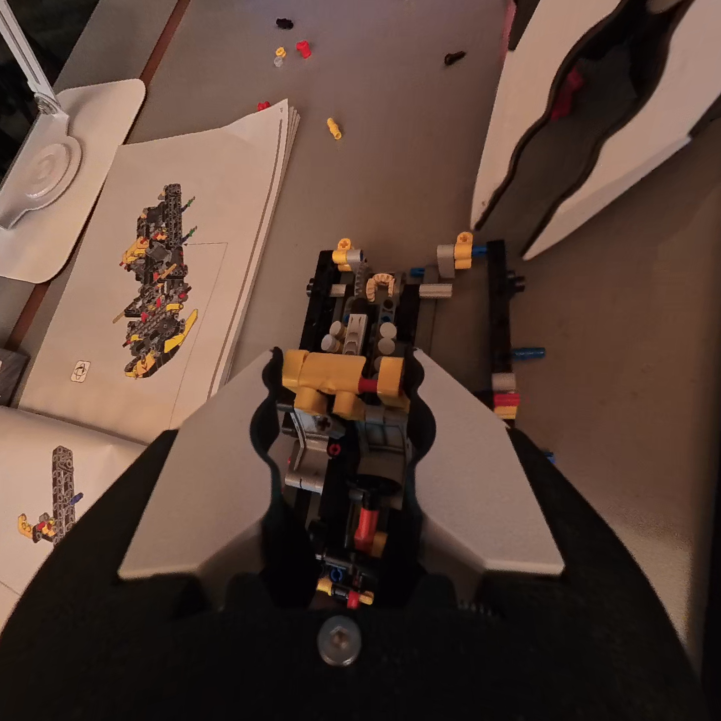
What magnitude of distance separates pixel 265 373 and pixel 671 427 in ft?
0.539

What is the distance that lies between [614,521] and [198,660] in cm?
16.5

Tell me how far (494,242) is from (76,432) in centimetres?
27.5

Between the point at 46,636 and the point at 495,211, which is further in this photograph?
the point at 495,211

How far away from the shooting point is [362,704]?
0.135ft

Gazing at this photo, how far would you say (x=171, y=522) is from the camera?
0.066m

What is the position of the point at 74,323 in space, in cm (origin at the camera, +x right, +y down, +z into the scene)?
(-23.1, -2.8, 29.1)

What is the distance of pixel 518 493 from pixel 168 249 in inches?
11.80

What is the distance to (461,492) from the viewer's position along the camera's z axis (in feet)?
0.245

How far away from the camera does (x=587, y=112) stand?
0.700 feet

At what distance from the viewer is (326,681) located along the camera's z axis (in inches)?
1.69

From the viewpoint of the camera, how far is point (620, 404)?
0.533 ft

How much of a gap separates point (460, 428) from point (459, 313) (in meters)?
0.116

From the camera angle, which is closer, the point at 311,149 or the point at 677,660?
the point at 677,660

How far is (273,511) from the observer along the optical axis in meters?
0.069

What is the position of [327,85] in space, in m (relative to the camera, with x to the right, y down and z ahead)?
(-0.025, -0.203, 0.288)

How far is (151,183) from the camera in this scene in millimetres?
318

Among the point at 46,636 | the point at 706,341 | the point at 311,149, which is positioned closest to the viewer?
the point at 46,636

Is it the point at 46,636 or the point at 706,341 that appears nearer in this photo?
the point at 46,636

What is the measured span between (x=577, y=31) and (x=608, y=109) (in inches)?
3.63

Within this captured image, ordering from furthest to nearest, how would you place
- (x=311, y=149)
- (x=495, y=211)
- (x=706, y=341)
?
(x=311, y=149)
(x=495, y=211)
(x=706, y=341)

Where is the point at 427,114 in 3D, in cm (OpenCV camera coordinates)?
(4.2, -15.6, 24.9)

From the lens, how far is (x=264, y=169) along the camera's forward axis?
0.911 ft
